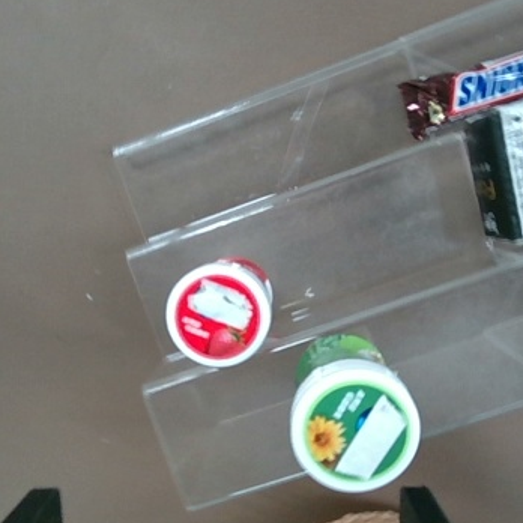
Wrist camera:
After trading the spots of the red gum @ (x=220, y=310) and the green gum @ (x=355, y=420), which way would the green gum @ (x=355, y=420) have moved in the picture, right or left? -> left
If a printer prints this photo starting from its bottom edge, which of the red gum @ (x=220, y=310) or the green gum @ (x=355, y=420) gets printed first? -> the green gum
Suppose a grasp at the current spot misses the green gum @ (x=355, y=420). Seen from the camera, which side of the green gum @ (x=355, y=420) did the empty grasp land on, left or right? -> left
